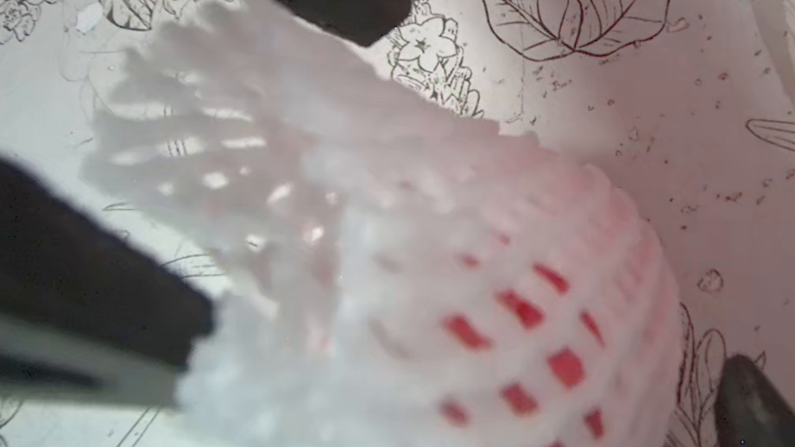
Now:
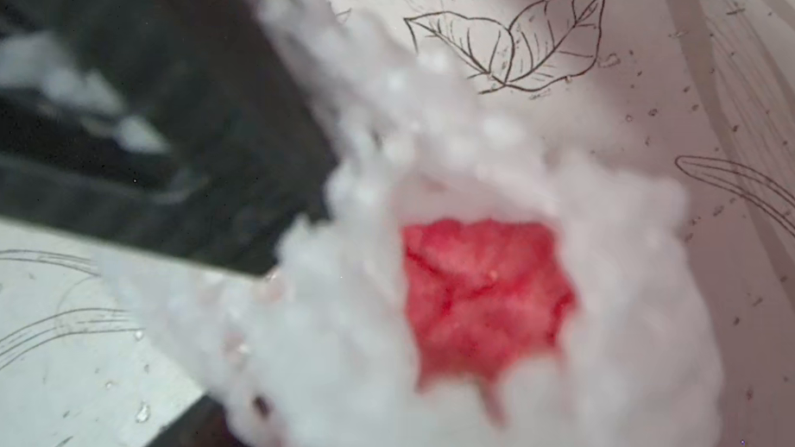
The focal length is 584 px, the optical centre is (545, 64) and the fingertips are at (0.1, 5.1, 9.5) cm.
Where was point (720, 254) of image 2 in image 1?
[792, 217]
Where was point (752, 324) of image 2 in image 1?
out of view
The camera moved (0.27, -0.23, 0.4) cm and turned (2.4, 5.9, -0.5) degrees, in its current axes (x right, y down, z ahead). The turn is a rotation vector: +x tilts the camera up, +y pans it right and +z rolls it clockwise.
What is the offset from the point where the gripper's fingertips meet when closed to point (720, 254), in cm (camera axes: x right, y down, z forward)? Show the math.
In image 1: (792, 217)
Lens distortion: small, but non-square pixels can throw off triangulation
Estimated depth ~ 16.0 cm
Right of the camera ~ 4.8 cm
Down from the camera ~ 4.9 cm
From the fingertips = (right, down, depth) - fingertips = (4.8, 4.9, 16.0) - (0.1, 5.1, 9.5) = (4.7, -0.2, 6.5) cm
Would the fingertips close on that exact spot? no
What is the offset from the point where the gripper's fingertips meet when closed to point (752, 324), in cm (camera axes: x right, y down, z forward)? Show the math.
In image 1: out of view, so can't triangulate
Estimated depth ~ 15.3 cm
Right of the camera ~ 5.4 cm
Down from the camera ~ 6.4 cm
From the fingertips = (right, down, depth) - fingertips = (5.4, 6.4, 15.3) - (0.1, 5.1, 9.5) = (5.3, 1.3, 5.8) cm
Would the fingertips close on that exact spot? no
